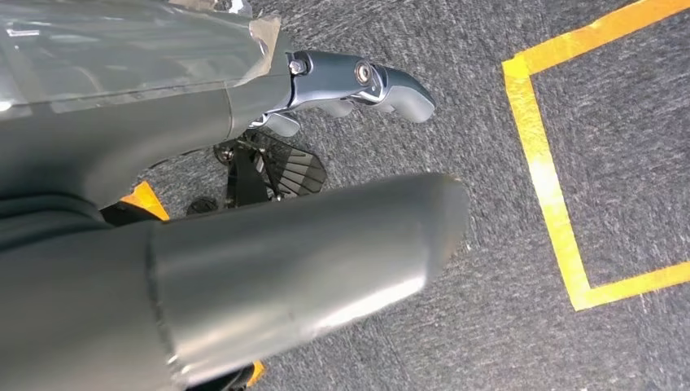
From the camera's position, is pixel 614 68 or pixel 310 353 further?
pixel 310 353

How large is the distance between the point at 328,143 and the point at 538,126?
1.144ft

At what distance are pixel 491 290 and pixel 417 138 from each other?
1.138 feet

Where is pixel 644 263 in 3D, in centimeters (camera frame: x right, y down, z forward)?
(57.0, 12.4, 66.3)

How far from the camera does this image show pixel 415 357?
2.538 ft

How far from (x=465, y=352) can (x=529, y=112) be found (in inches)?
20.33

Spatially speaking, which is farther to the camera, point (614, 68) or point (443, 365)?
point (443, 365)

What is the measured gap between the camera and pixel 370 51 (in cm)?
54.6

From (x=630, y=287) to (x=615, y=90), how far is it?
40.3cm

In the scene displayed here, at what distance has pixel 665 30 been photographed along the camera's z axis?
20.09 inches

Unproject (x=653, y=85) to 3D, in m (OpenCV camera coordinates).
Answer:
(0.479, -0.176, 0.540)

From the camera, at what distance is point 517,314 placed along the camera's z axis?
71.8 centimetres

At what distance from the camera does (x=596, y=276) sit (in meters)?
0.678

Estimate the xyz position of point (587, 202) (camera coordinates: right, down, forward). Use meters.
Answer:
(0.430, 0.006, 0.619)

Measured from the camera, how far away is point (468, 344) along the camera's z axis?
75.5cm

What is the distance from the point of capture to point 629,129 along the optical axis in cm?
56.8

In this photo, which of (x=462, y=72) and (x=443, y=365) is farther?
(x=443, y=365)

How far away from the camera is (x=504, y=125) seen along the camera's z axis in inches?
22.62

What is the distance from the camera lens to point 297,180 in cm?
62.4

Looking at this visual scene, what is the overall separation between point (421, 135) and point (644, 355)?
0.703m

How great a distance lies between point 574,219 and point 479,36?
37.0 cm
